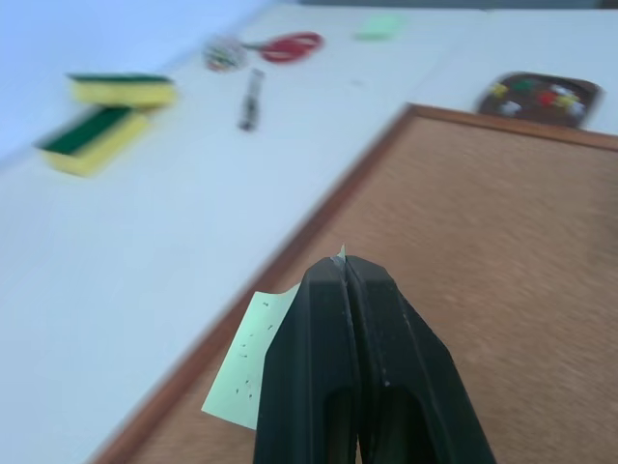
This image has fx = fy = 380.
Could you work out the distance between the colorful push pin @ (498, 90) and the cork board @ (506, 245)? 206mm.
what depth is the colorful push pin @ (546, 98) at 345mm.
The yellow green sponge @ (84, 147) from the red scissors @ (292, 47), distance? 337mm.
